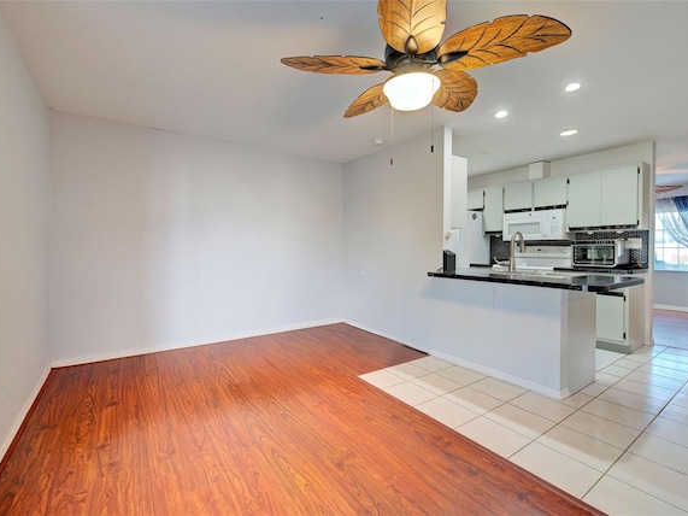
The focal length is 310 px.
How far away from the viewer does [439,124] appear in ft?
10.9

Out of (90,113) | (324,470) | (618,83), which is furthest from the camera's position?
(90,113)

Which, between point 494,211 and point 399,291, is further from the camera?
point 494,211

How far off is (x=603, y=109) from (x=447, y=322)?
2448 mm

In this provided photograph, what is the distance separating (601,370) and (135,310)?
488 centimetres

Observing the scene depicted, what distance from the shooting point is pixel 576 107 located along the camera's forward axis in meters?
2.93

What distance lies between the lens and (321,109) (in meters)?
2.93

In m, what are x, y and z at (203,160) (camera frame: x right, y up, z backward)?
(-1.73, 1.18, -3.69)

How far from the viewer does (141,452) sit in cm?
179

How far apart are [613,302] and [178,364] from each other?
4989mm

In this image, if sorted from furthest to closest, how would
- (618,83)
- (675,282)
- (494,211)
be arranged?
1. (675,282)
2. (494,211)
3. (618,83)

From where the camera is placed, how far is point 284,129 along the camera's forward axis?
343 cm

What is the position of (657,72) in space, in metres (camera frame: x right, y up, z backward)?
(2.27, 1.34, -2.37)

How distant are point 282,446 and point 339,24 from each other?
2.57m

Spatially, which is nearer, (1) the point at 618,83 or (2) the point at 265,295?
(1) the point at 618,83

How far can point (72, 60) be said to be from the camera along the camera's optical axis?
2.12 metres

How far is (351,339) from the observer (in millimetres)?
4084

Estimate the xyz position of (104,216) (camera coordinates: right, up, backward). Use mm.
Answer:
(-2541, 438, -3143)

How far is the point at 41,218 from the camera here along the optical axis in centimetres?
257

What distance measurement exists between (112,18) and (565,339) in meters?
3.80

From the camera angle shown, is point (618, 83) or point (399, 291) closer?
point (618, 83)

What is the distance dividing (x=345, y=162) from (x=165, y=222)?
2722 millimetres

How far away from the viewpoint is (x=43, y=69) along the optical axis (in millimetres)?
2211
